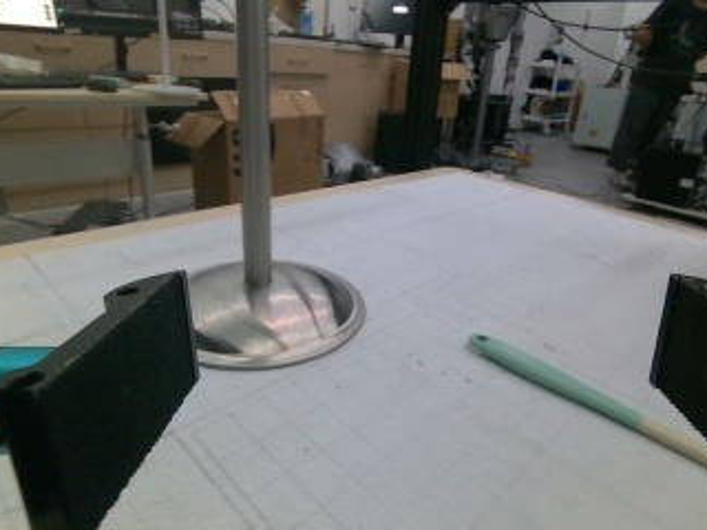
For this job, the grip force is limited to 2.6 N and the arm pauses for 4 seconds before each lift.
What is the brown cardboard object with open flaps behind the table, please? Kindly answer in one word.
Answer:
Box
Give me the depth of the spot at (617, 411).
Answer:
10.0 in.
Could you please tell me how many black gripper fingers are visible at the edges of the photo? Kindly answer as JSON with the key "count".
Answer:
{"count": 2}
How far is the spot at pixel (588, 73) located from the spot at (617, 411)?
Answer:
224.7 in.
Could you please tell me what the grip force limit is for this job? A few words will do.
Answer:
2.6 N
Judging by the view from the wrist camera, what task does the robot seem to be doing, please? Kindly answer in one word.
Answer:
Manipulation
